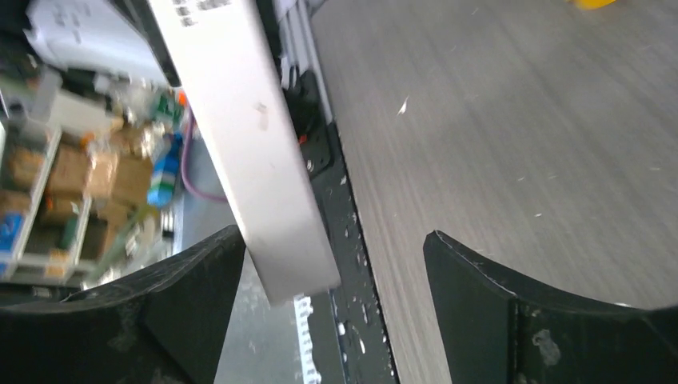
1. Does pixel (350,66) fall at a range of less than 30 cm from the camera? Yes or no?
No
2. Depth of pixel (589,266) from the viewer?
The depth is 24.8 cm.
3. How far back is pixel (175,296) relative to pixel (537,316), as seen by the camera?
Close to 2.2 cm.
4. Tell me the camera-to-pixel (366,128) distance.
Pixel (366,128) sits about 45.3 cm away.
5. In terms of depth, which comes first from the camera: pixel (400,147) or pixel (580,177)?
Pixel (580,177) sits closer.
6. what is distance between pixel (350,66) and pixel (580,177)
Just about 35.0 cm.
